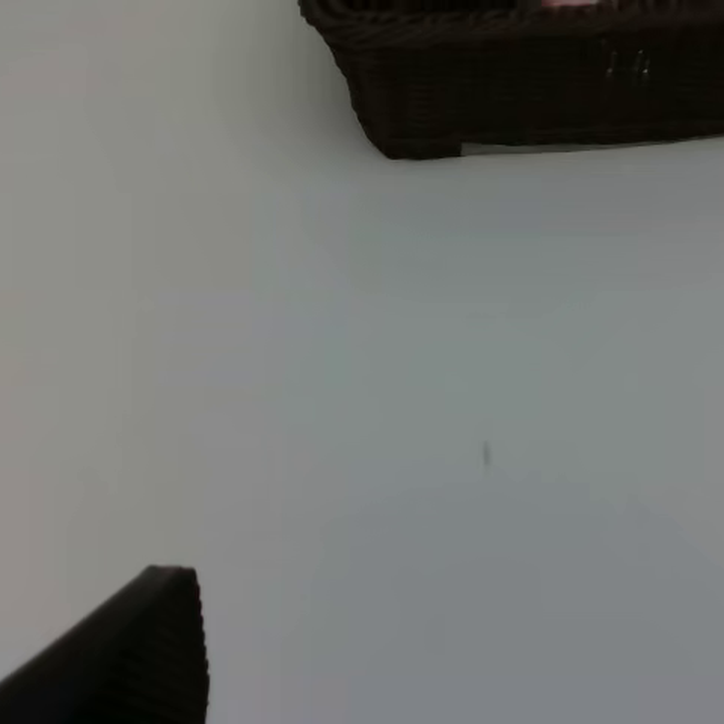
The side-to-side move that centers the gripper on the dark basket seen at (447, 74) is 0.004 metres left.
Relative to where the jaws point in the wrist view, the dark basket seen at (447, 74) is 0.029 metres up.
